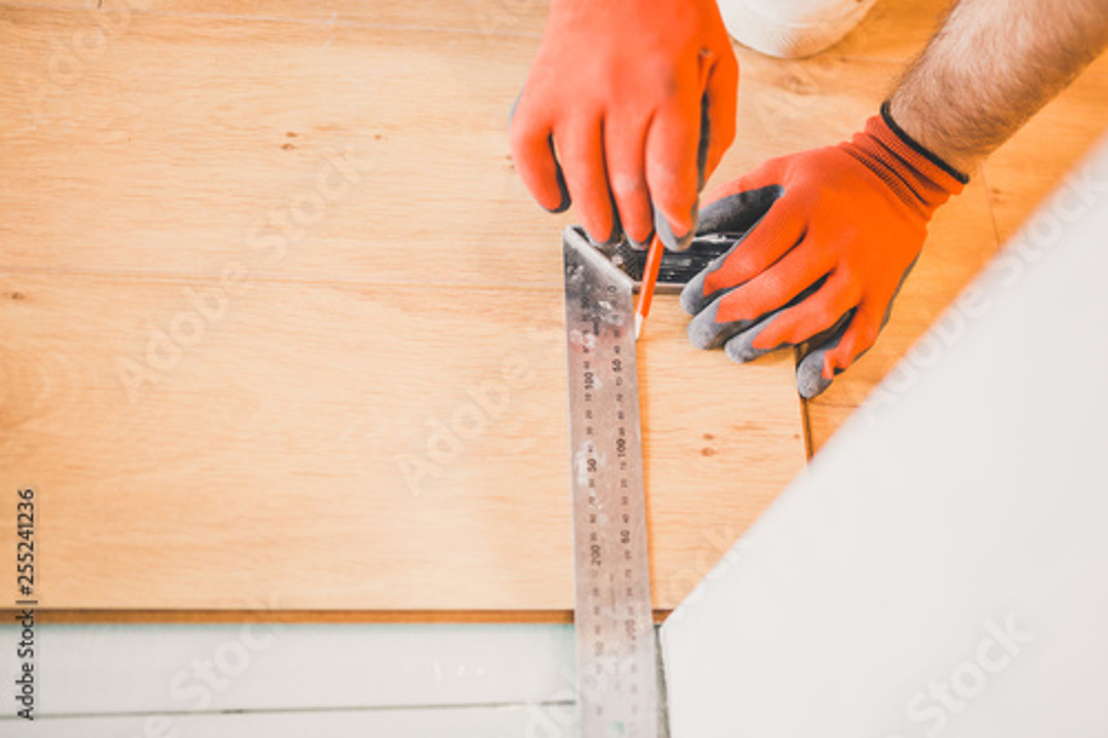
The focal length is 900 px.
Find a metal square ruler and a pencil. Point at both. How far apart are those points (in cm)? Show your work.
Metal square ruler: at (612, 486), depth ≈ 51.0 cm
Pencil: at (648, 284), depth ≈ 50.7 cm
Gap across the image ≈ 11.6 cm
Depth gap = 51.0 - 50.7 = 0.3 cm
Straight-line distance = √(gap across the image² + depth gap²) = √(11.6² + 0.3²) = 11.6 cm
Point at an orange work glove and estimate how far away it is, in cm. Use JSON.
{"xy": [818, 249], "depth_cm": 51.4}
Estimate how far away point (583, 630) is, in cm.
48.8
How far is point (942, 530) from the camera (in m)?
0.296
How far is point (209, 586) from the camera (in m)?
0.478
